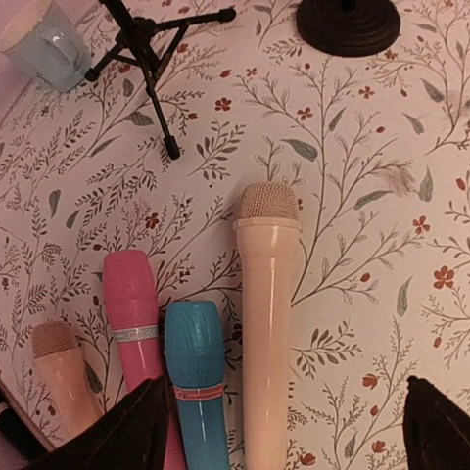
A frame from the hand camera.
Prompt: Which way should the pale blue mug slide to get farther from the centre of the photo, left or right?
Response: left

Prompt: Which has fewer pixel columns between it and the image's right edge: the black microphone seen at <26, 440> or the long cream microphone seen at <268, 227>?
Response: the long cream microphone

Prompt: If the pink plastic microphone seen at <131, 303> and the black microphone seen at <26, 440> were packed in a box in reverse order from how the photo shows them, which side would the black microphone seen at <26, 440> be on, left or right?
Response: right

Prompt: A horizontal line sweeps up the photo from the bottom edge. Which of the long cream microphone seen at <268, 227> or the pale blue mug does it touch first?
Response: the long cream microphone

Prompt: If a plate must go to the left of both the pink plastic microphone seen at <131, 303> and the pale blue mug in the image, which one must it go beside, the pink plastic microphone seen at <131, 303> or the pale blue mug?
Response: the pale blue mug

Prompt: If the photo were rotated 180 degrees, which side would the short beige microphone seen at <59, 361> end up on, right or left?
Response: right

